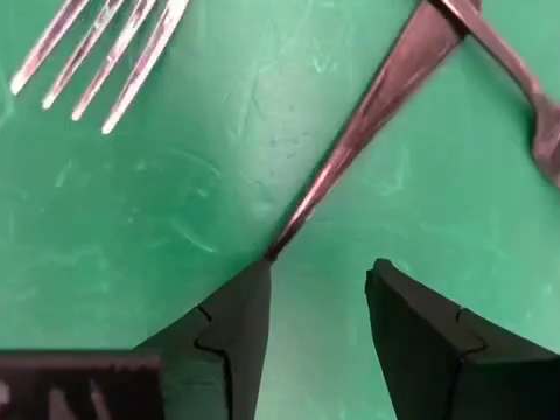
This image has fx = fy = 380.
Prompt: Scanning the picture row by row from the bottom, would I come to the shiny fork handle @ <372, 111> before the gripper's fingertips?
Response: no

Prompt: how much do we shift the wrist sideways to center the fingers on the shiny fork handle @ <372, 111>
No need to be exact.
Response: right 0.02 metres

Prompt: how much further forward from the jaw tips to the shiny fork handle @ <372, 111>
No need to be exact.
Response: 0.03 metres

